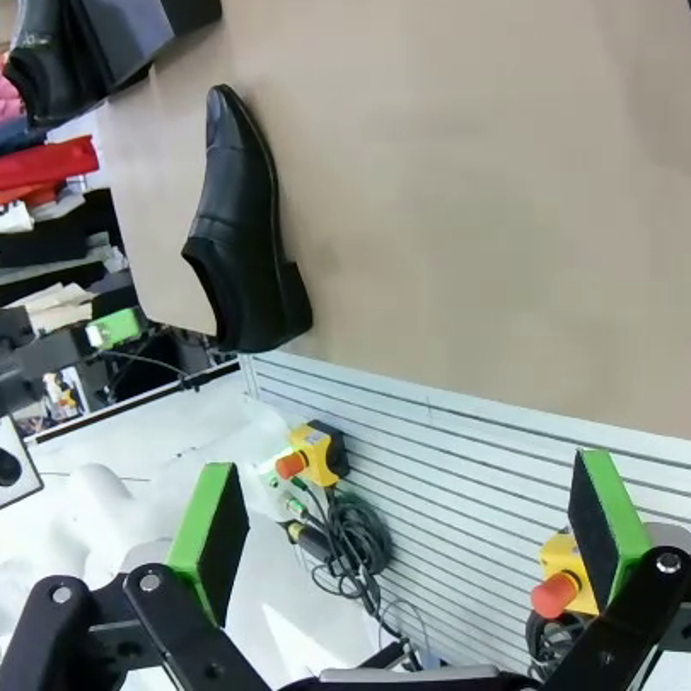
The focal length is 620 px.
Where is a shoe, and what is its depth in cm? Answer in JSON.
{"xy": [255, 290], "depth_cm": 58.3}
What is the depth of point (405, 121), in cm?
45.1
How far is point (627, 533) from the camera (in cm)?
10.6
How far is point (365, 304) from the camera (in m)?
0.554
